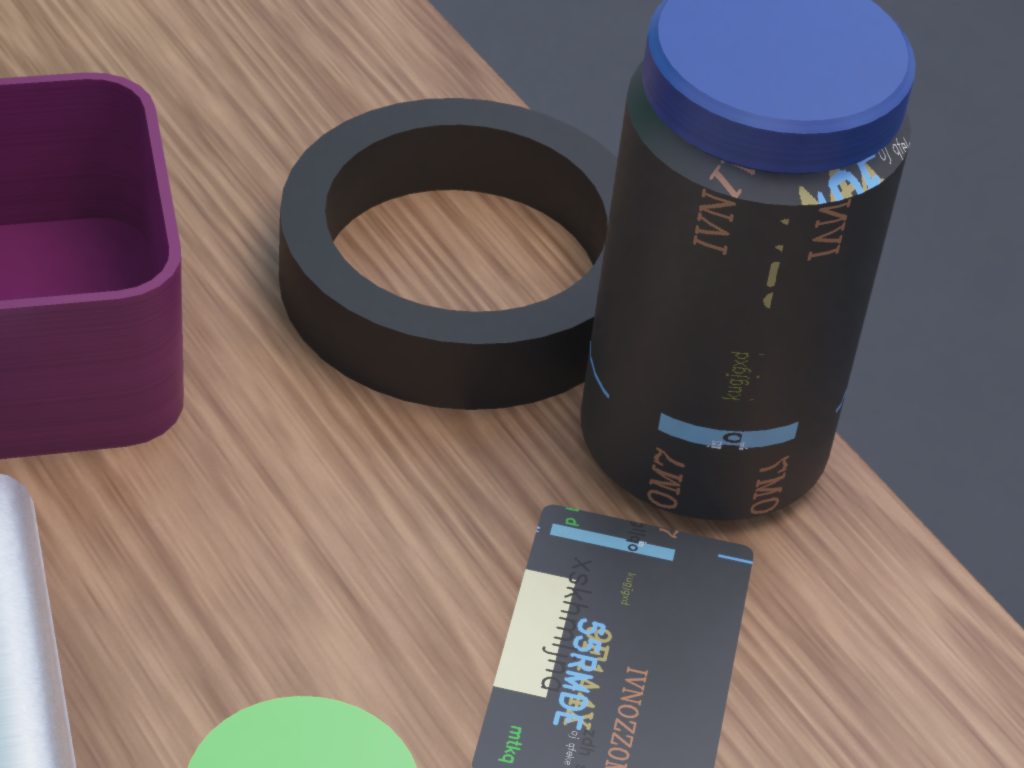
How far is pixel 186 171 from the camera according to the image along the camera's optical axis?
68.4 centimetres

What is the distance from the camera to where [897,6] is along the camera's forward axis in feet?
6.167

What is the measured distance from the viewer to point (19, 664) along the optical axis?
0.524 meters

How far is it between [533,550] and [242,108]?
18.7cm

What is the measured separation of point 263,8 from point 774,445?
250mm

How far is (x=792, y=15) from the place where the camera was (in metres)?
0.541

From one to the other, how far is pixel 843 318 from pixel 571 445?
3.59 inches

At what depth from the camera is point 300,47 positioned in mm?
729

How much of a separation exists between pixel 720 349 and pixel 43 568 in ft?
0.542

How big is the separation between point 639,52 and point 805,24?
4.208ft

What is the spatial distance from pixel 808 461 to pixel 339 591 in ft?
0.395

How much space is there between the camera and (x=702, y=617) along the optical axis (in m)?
0.582

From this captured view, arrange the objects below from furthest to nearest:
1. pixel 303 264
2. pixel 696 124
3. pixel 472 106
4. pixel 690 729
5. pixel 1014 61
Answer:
1. pixel 1014 61
2. pixel 472 106
3. pixel 303 264
4. pixel 690 729
5. pixel 696 124

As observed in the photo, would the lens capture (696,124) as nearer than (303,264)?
Yes

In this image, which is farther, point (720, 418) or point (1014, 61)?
point (1014, 61)

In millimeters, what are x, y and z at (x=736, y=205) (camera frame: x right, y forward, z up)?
(49, 527, 39)

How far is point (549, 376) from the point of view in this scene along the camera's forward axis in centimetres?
62.6

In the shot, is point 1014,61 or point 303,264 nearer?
point 303,264

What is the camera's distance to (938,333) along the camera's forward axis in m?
1.616

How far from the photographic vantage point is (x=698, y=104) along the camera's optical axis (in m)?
0.518

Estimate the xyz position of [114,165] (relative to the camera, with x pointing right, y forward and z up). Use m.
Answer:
(-0.107, 0.649, 0.059)

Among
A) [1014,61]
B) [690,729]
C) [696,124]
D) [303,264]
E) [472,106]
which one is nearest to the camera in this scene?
[696,124]

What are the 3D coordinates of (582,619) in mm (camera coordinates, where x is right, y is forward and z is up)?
(17, 579, -57)
